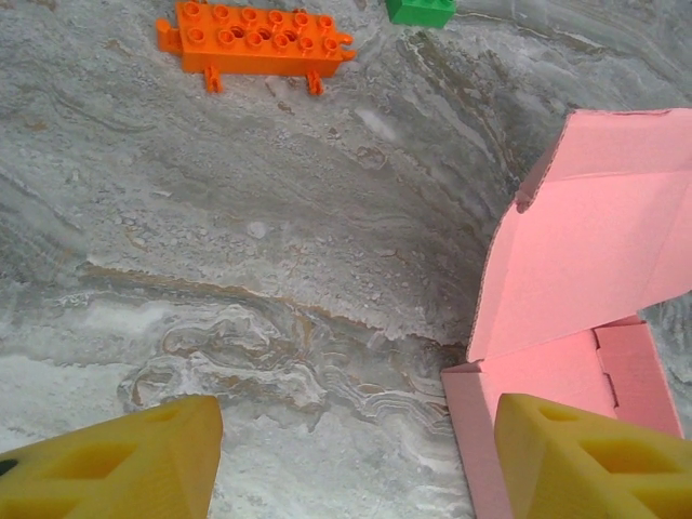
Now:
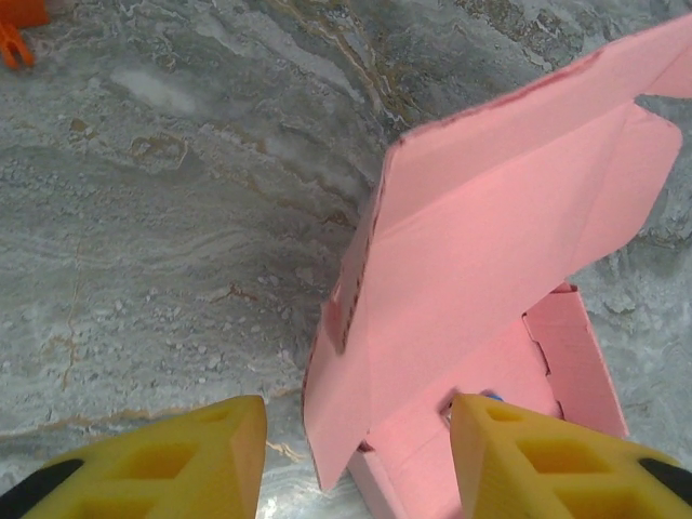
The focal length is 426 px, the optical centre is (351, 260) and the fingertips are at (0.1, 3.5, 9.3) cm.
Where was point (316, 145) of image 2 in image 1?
[461, 180]
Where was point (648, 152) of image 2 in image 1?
out of view
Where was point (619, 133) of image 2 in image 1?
[683, 191]
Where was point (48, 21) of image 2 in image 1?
[332, 76]
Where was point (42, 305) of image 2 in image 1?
[291, 224]
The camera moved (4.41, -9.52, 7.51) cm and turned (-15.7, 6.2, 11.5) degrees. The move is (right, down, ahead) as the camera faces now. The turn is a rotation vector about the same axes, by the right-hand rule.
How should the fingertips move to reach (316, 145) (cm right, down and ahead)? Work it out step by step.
In image 1: (461, 180)
Lens distortion: small
Without the rotation = (461, 180) rotated by (15.7, -6.2, -11.5) degrees = (390, 35)
Parallax in y = 35 - 145 = -110 px
Pixels from centre = 35 - 260 = -225 px
Depth = (focal length * move down - pixels from centre * move ahead) / parallax = (426 * (-9.52) - (-225) * 7.51) / (-110) = (-4055.52 - (-1689.75)) / (-110) = -2365.77 / (-110) = 21.5 cm
Right of the camera = (x - centre x) * depth / focal length = (316 - 351) * 21.5 / 426 = -1.8 cm
Down from the camera = (y - centre y) * depth / focal length = (145 - 260) * 21.5 / 426 = -5.8 cm
Offset = (right, down, depth) - fingertips = (-1.8, -5.8, 21.5) - (0.1, 3.5, 9.3) = (-1.9, -9.3, 12.2) cm
Would closing now pinch that exact spot? no
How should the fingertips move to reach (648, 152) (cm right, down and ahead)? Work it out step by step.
In image 1: out of view, so can't triangulate
Estimated depth ≈ 19.0 cm
Right of the camera ≈ 13.4 cm
Down from the camera ≈ -4.9 cm
Offset = (right, down, depth) - fingertips = (13.4, -4.9, 19.0) - (0.1, 3.5, 9.3) = (13.3, -8.4, 9.7) cm
Would closing now pinch that exact spot? no
